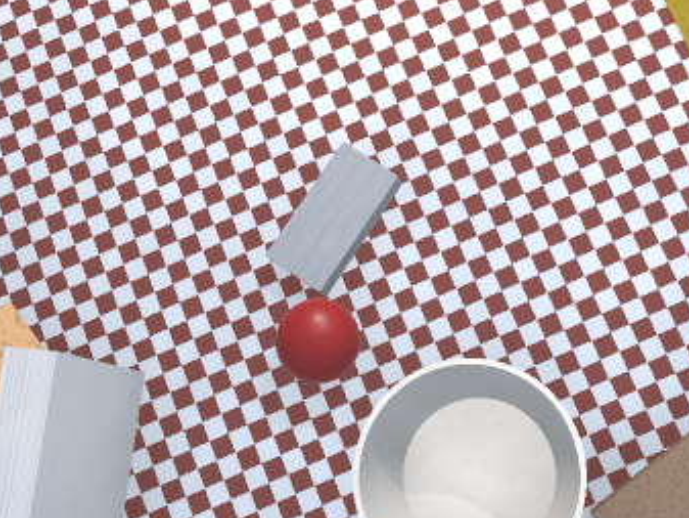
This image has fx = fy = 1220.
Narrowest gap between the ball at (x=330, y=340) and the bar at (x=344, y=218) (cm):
0.4
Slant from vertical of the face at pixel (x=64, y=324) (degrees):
90
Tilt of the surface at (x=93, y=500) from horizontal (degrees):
90
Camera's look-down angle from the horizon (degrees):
76
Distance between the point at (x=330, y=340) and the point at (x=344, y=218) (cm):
6.9
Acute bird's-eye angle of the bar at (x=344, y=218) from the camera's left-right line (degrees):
55
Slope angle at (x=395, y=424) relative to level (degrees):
80
